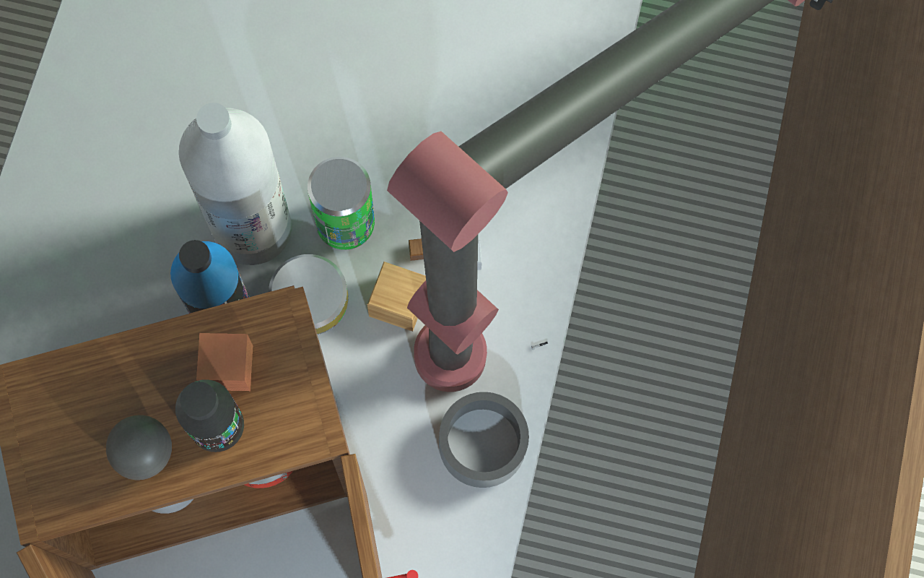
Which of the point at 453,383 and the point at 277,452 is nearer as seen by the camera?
the point at 277,452

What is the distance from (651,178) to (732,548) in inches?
27.07

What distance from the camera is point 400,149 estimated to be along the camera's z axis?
5.469ft

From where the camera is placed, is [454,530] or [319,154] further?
[319,154]

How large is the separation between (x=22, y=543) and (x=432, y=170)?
0.539m

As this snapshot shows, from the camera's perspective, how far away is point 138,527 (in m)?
1.525

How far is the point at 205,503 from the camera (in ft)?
5.031

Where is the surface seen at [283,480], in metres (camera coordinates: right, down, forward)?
(-0.187, 0.200, 1.535)

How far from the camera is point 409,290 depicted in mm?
1567

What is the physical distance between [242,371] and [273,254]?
1.126 ft

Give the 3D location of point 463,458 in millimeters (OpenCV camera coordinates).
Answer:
(2, 181, 1569)

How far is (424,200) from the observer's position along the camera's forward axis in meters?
1.045

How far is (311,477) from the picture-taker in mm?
1543

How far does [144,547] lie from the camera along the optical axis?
4.985 feet

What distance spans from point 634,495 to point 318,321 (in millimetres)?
833

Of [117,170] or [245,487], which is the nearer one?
[245,487]

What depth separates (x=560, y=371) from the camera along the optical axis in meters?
2.288
